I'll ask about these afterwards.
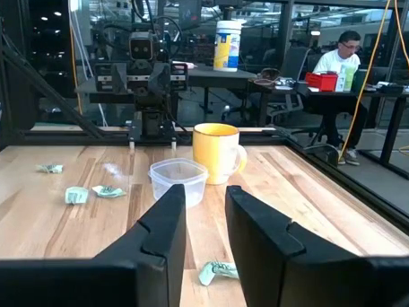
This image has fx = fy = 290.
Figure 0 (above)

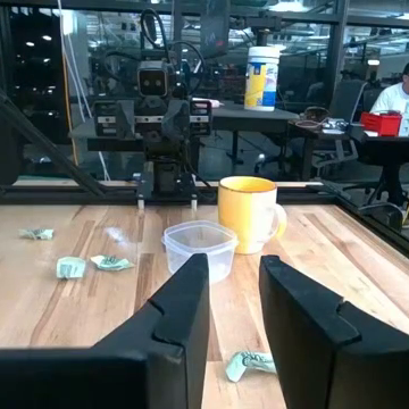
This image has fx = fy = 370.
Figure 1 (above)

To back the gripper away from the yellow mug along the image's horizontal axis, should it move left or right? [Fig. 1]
left
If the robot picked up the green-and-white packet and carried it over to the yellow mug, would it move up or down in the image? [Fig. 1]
up
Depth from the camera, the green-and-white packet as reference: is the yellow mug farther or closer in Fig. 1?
farther
